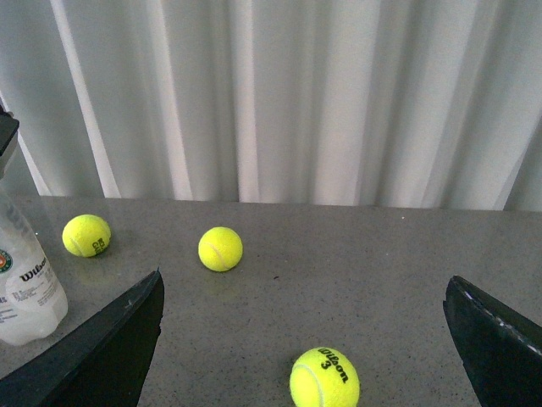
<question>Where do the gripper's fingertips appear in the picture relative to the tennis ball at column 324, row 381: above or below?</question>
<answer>Above.</answer>
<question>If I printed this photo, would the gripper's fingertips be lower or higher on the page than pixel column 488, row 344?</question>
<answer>Higher.</answer>
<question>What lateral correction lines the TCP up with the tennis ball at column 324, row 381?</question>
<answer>Right by 41 mm.</answer>
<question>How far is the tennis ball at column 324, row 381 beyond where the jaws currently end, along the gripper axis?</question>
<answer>113 mm.</answer>
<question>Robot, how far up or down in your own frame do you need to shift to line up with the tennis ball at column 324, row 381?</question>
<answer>Down by 226 mm.</answer>
